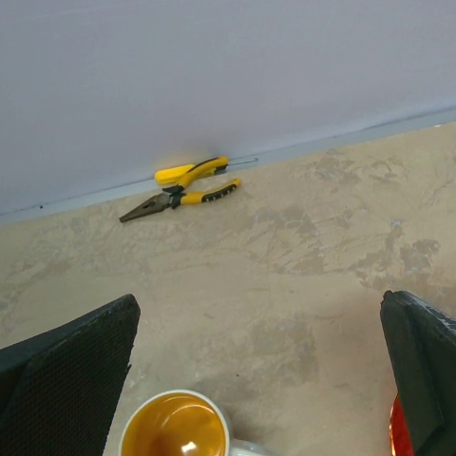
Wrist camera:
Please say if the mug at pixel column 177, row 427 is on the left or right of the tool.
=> Left
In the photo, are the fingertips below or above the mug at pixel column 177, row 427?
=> Above
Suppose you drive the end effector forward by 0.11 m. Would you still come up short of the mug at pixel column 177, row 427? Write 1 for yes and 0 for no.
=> 0
